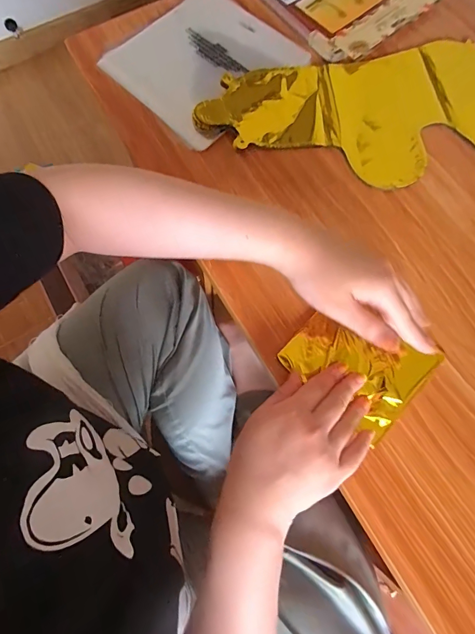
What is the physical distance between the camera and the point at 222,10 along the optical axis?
0.470 m

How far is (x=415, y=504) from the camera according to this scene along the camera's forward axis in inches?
13.85

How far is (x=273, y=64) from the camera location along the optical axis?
45.6 centimetres

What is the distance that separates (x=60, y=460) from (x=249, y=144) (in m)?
0.383

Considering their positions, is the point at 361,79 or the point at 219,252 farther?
the point at 361,79

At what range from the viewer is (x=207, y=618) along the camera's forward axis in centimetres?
29.3

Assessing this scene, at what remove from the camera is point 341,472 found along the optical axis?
0.301 m

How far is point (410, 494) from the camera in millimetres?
354

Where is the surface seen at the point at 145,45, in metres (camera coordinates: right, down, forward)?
(-0.123, -0.362, 0.461)

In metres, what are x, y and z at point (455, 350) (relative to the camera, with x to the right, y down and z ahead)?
(0.227, 0.034, 0.392)

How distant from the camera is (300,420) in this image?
30.3cm

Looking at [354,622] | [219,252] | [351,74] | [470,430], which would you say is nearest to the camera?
[219,252]

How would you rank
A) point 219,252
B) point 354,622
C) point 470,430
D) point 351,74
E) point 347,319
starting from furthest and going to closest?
1. point 351,74
2. point 354,622
3. point 470,430
4. point 219,252
5. point 347,319

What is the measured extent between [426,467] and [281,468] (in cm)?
16.5

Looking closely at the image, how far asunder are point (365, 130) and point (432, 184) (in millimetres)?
117

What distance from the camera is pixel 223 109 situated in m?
0.426

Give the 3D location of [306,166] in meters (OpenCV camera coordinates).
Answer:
(0.079, -0.176, 0.421)

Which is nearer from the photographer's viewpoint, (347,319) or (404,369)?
(347,319)

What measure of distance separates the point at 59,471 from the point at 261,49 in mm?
537

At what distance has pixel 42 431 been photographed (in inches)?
10.50

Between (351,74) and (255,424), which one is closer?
(255,424)

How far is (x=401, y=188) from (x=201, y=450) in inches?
17.48

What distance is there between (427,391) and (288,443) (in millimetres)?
180
